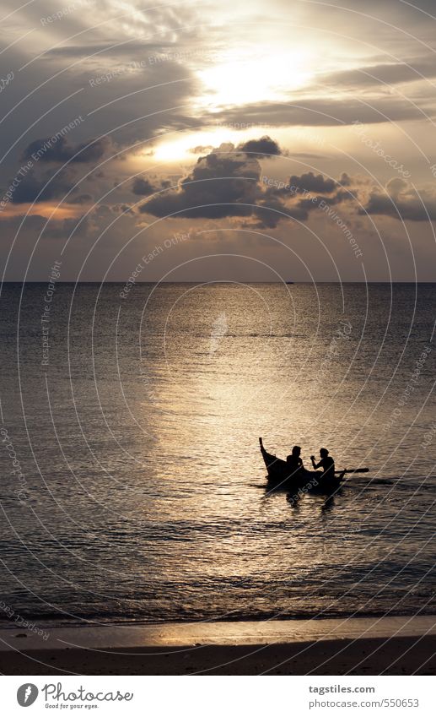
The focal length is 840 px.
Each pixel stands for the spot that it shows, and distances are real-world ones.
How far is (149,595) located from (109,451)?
2167 cm

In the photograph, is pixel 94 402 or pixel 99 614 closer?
pixel 99 614

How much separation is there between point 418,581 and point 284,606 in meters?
4.69

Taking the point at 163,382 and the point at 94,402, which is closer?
the point at 94,402

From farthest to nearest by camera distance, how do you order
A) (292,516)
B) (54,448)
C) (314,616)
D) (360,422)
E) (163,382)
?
(163,382), (360,422), (54,448), (292,516), (314,616)

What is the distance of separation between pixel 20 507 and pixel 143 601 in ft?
35.5

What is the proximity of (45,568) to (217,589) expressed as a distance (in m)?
5.49

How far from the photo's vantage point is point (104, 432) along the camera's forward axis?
50.1 metres

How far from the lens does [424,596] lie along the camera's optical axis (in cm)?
2325

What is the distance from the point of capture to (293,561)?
86.8 feet

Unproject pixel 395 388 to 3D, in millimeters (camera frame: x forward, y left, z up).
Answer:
(73938, -15726, -2683)

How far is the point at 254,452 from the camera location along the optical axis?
45.1m

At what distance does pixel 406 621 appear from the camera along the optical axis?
2080 centimetres

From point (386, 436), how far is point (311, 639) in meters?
30.4

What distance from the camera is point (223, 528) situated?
29688 millimetres

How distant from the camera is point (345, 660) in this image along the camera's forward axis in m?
17.0

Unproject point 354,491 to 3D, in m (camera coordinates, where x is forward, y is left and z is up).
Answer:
(35.91, -5.86, -5.68)

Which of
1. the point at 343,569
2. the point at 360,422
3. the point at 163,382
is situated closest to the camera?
the point at 343,569

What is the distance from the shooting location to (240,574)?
24.8m

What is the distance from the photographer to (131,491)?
35594 mm

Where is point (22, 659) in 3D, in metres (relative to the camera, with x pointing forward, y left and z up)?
(17.28, 4.04, -6.22)

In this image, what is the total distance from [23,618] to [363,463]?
23593 mm

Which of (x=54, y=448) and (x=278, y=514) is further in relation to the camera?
(x=54, y=448)
